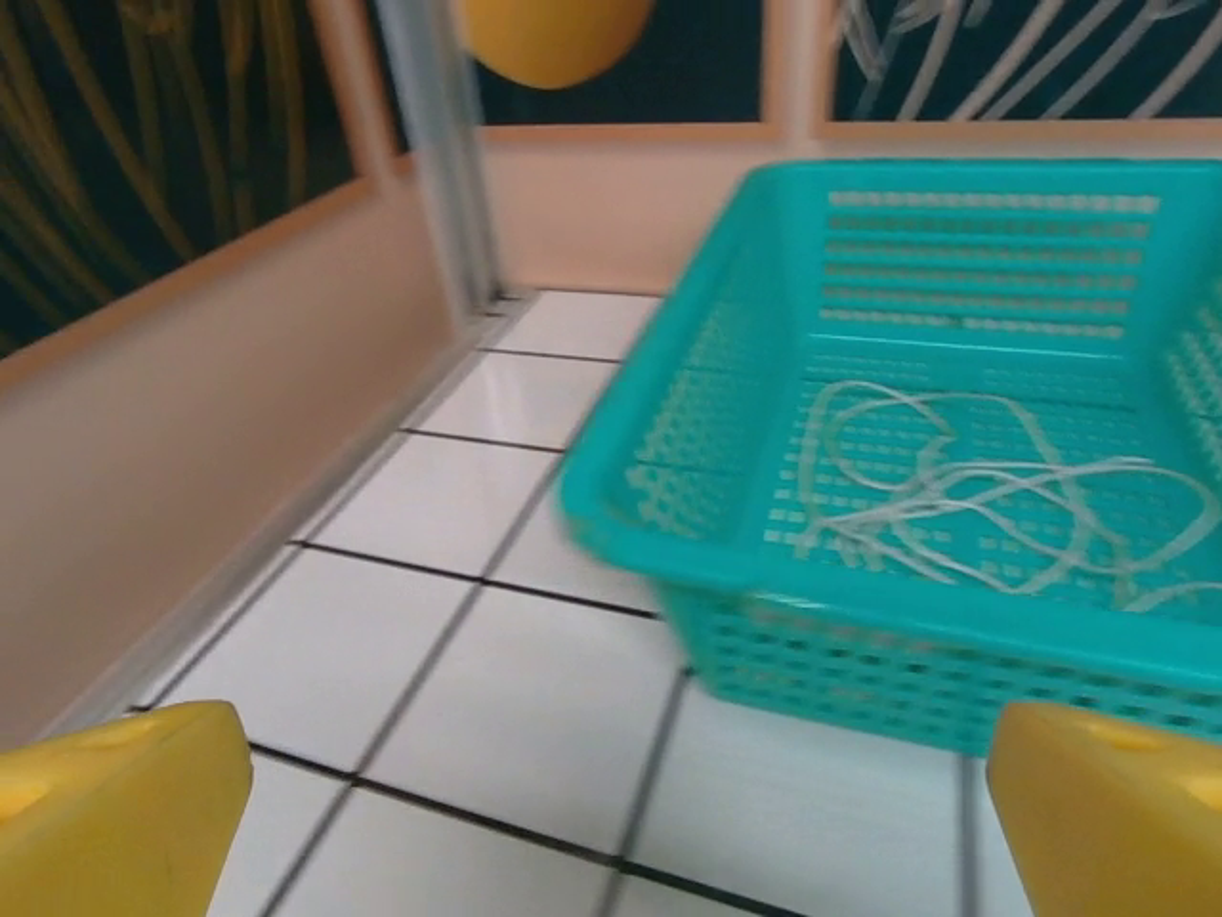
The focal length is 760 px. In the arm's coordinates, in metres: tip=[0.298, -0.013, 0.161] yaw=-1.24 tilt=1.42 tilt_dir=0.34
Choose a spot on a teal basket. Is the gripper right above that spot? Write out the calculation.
Teal basket: at (1051, 285)
Going straight down, the gripper lands: below the picture
Offset right in the picture ~ 0.243 m
Offset up in the picture ~ 0.349 m
Picture right, in the arm's axes = (cos(yaw), sin(yaw)) = (cos(-1.24), sin(-1.24)) = (0.325, -0.946)
Picture up, in the arm's axes = (-sin(yaw), cos(yaw)) = (0.946, 0.325)
Move = offset right * picture right + offset up * picture up = 0.243 * (0.325, -0.946) + 0.349 * (0.946, 0.325) = (0.409, -0.116) m
New position = tip + move = (0.298, -0.013) + (0.409, -0.116) = (0.707, -0.129) m
Distance to move = sqrt(0.409**2 + (-0.116)**2) = 0.425 m
Lined up (within 0.02 m)? 0.425 >= 0.02, so no
